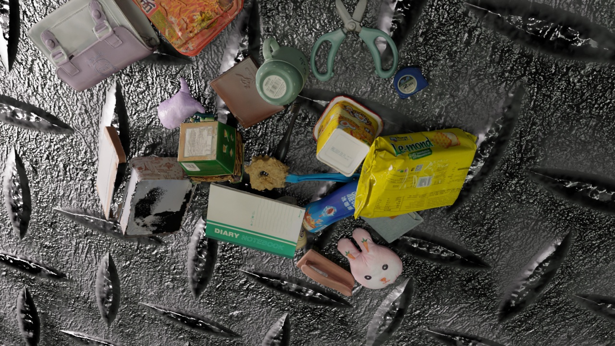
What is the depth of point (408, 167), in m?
0.784
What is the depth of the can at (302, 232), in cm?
99.4
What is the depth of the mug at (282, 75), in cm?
79.3
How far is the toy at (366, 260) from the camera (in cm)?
101.9
